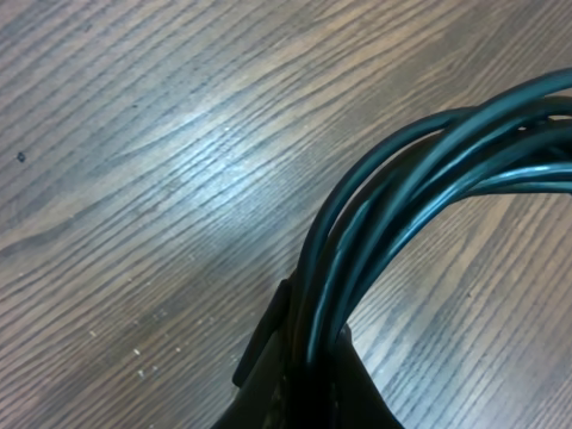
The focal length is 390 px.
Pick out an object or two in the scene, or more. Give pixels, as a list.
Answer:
- cable strands [458, 167]

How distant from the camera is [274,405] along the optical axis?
6.2 centimetres

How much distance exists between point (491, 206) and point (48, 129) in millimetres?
261

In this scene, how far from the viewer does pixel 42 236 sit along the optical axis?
0.198 meters

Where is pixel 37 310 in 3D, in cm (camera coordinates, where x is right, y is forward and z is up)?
(-11.9, 19.4, -4.6)

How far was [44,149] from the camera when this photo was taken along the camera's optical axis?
201 mm

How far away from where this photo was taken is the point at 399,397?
223 mm

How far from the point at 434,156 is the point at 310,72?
171mm

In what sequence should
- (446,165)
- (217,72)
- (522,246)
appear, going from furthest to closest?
(522,246) → (217,72) → (446,165)

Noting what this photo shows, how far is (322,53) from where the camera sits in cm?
23.3

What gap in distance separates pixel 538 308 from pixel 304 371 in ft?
0.790

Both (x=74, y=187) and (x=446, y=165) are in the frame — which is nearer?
(x=446, y=165)

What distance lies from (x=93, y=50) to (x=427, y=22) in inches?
7.95

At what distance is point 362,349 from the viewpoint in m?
0.222

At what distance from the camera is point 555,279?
9.84 inches

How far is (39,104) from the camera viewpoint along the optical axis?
0.203 metres

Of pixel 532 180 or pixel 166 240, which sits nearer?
pixel 532 180

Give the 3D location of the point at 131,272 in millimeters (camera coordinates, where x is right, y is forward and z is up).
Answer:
(-78, 203, -29)
